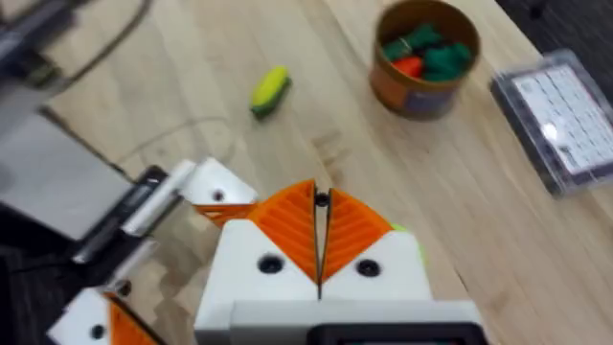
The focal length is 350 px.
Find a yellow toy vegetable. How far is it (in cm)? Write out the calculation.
Location: (269, 92)
Endpoints: (259, 84), (279, 99)
Apparent size = sqrt((279 - 259)**2 + (99 - 84)**2) = 25 px
Physical size ~ 3.5 cm
Depth = focal length * physical size / apparent size = 350 * 3.5 / 25 = 49.0 cm
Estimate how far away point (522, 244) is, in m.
0.46
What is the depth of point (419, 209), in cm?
47.5
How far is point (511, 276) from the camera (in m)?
0.45
